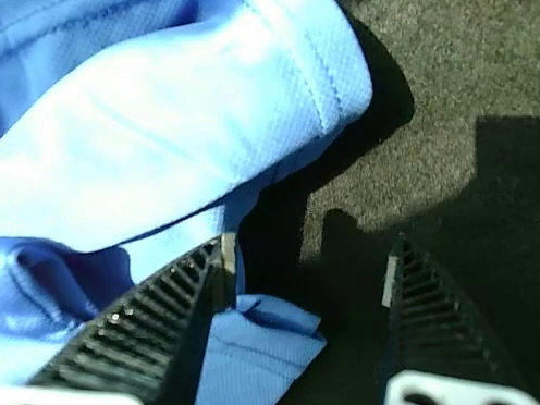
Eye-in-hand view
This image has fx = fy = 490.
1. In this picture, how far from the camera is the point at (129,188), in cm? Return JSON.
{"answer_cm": 17.2}
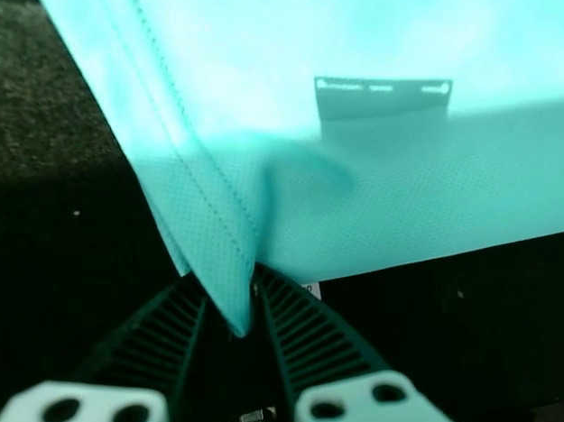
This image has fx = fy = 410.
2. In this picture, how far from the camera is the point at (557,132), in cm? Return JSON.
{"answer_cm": 12.7}
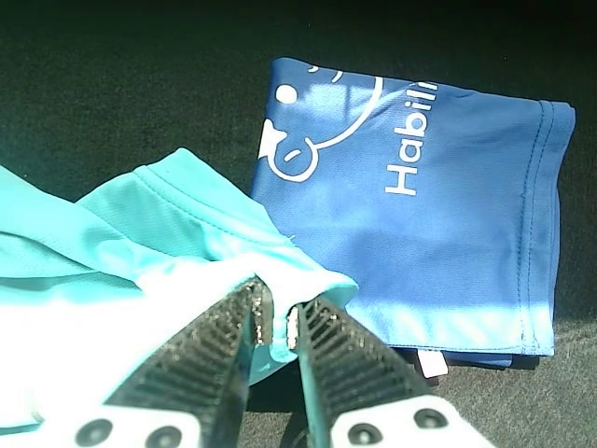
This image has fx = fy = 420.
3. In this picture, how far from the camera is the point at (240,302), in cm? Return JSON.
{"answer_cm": 12.3}
